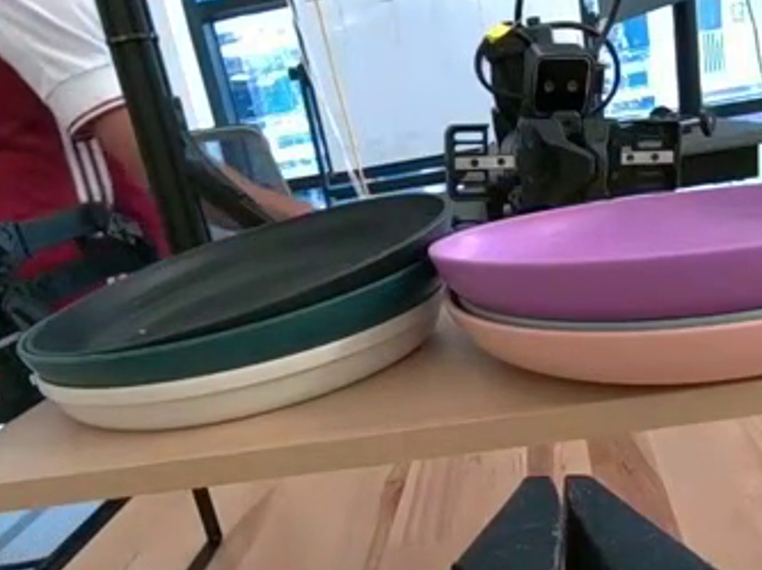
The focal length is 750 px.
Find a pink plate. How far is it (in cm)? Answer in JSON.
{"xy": [753, 346], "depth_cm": 22.6}
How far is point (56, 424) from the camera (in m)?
0.313
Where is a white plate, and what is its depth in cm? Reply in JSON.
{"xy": [239, 392], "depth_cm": 27.6}
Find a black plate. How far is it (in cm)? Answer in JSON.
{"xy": [289, 264], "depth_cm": 38.5}
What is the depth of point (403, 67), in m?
3.287
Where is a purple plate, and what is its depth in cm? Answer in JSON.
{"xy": [721, 262], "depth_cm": 21.2}
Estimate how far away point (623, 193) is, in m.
0.593
